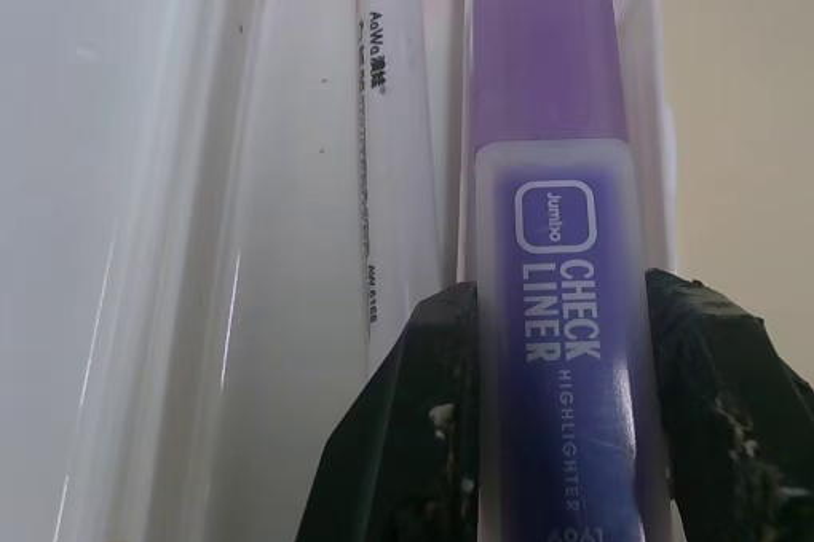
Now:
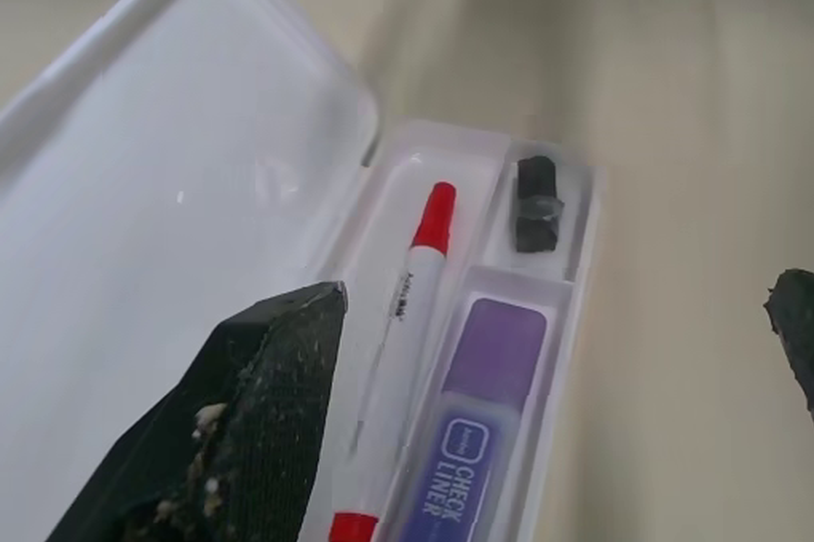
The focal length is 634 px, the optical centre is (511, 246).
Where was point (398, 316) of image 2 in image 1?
[376, 86]
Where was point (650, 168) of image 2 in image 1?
out of view
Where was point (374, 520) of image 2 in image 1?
hidden
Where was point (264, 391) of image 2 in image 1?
on the gripper
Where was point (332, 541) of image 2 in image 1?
hidden
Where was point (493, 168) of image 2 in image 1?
out of view
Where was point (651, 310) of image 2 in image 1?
[748, 2]
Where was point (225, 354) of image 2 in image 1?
on the gripper
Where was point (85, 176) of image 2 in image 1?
out of view
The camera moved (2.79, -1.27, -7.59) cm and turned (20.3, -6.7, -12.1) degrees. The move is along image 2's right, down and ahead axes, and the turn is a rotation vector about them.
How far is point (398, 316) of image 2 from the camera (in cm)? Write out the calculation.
Match in image 1: (376, 86)
Lens distortion: small
With the camera's turn undone = (376, 86) rotated by (-20.3, 6.7, 12.1) degrees = (467, 298)
Parallax in x = 467 - 398 = 69 px
Pixels from centre = 467 - 511 = -44 px
Depth = (focal length · move right - pixels from centre · move ahead) / parallax = (634 · 2.79 - (-44) · (-7.59)) / 69 = (1768.86 - 333.96) / 69 = 1434.9 / 69 = 20.8 cm
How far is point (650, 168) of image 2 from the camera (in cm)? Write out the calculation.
Match in image 1: out of view, so can't triangulate
Depth by eye ≈ 25.8 cm
